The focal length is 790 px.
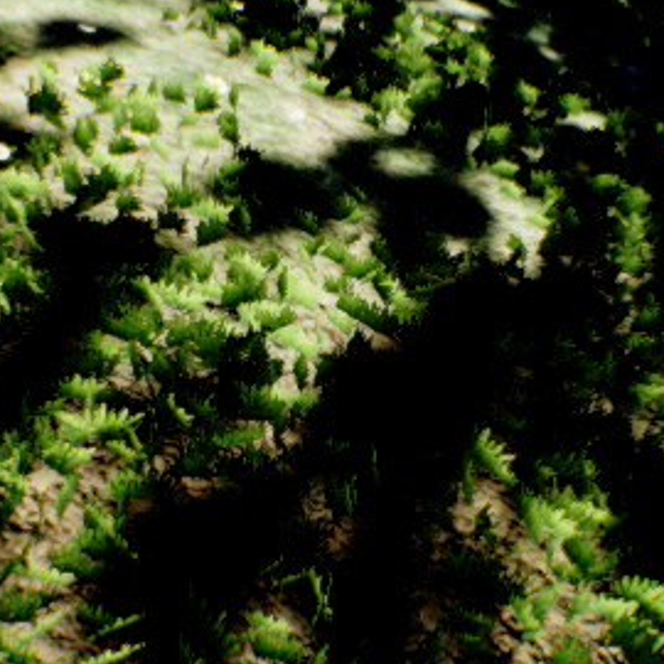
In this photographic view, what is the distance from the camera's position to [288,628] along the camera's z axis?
1350 millimetres

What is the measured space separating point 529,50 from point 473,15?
405 millimetres

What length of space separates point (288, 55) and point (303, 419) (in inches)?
75.1

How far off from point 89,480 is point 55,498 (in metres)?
0.07

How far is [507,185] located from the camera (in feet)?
9.03

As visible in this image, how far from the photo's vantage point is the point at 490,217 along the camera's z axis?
263 cm

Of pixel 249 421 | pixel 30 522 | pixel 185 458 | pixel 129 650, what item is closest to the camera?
pixel 129 650

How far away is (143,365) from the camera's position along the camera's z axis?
1720 millimetres

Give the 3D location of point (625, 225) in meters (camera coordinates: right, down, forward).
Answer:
(1.09, -0.40, 2.91)

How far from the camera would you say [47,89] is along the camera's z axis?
7.48ft

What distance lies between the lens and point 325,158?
2.59 meters

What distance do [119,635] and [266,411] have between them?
1.81 ft

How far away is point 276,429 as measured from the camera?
1680 mm

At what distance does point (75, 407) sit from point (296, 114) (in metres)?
1.42

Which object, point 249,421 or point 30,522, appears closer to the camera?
point 30,522

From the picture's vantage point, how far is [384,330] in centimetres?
201

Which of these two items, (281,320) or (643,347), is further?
(643,347)

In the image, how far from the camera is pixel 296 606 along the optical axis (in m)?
1.43

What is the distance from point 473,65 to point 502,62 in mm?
169

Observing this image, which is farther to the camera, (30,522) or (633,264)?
(633,264)

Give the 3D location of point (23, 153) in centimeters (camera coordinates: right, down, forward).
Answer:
(-85, -49, 218)

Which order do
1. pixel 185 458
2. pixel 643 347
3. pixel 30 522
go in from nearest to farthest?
pixel 30 522 → pixel 185 458 → pixel 643 347

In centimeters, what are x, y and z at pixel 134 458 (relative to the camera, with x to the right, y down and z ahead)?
(-36, 23, 144)
